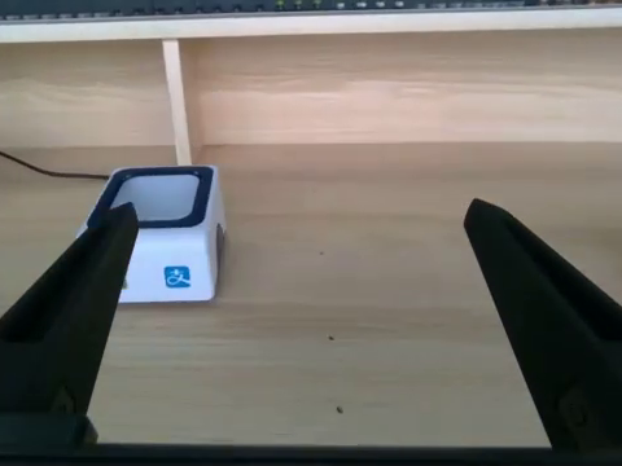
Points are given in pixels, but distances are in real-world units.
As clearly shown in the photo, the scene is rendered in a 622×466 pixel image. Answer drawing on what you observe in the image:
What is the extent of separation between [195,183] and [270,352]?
0.518ft

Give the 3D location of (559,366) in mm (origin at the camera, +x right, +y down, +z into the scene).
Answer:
(48, 26, 87)

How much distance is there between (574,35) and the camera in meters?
0.581

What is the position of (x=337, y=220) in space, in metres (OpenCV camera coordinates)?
(0.027, -0.012, 0.438)

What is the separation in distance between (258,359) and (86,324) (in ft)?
0.676

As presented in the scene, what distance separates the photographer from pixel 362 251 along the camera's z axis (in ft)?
1.276

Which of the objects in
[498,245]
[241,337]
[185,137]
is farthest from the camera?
[185,137]

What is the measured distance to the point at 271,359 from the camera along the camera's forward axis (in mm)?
278

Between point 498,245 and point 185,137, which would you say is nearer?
point 498,245

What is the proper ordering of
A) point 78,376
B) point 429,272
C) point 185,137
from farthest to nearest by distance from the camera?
point 185,137 → point 429,272 → point 78,376

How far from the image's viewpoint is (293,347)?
0.288 meters

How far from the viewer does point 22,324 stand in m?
0.075

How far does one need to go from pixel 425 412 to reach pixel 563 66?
21.61 inches

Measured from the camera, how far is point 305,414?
0.246 metres

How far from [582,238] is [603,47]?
32.7cm

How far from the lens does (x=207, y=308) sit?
12.48 inches

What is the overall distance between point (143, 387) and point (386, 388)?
150 mm

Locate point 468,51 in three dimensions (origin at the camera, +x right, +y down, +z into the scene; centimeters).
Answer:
(20.8, -24.2, 58.3)

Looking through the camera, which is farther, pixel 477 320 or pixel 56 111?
pixel 56 111

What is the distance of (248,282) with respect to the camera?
1.129ft

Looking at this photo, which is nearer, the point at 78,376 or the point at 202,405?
the point at 78,376

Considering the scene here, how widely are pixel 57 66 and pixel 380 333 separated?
563 millimetres

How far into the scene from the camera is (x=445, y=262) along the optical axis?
37.9cm
